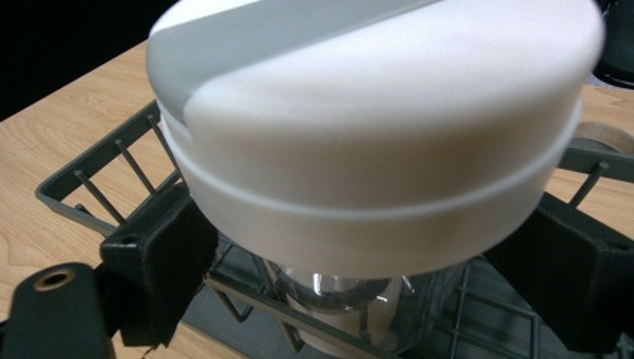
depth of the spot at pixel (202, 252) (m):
0.08
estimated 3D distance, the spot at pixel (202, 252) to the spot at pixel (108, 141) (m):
0.09
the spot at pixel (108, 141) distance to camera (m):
0.14
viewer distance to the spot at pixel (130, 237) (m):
0.06
